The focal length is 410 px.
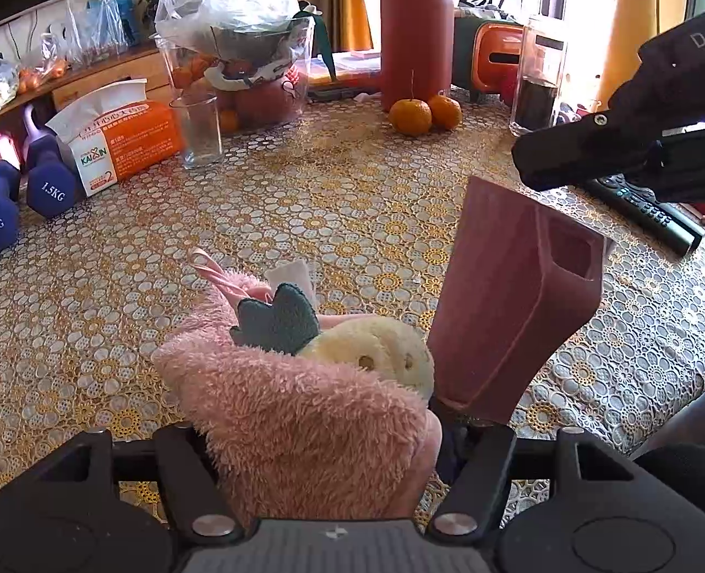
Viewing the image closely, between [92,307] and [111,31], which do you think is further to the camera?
[111,31]

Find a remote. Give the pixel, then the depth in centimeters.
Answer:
[643, 211], 35.6 centimeters

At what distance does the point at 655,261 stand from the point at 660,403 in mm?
174

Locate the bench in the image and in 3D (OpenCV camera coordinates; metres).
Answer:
(395,203), at (0.039, -0.076, 0.369)

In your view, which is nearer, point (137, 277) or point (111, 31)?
point (137, 277)

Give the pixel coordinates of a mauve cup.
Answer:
(511,313)

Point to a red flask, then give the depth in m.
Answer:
[414, 27], 0.454 m

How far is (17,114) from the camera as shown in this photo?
3.533 feet

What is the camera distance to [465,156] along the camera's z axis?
1.484 feet

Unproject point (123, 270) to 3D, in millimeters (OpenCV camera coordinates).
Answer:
(-187, -15, 301)

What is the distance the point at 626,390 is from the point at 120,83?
565mm

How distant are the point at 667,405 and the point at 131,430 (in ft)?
1.120

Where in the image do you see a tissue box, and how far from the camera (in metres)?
[120,137], 0.383 metres

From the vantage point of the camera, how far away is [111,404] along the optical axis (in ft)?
0.689

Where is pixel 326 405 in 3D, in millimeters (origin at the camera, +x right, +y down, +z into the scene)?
(-6, 29, 98)

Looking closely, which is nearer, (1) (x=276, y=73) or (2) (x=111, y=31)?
(1) (x=276, y=73)

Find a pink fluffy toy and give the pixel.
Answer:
(307, 423)

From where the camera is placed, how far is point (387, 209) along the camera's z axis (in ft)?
1.183

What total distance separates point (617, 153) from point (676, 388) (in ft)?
0.699

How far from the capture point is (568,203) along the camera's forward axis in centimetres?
38.7

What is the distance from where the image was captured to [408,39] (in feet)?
1.533

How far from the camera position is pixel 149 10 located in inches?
51.09

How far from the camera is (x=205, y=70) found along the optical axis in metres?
0.460
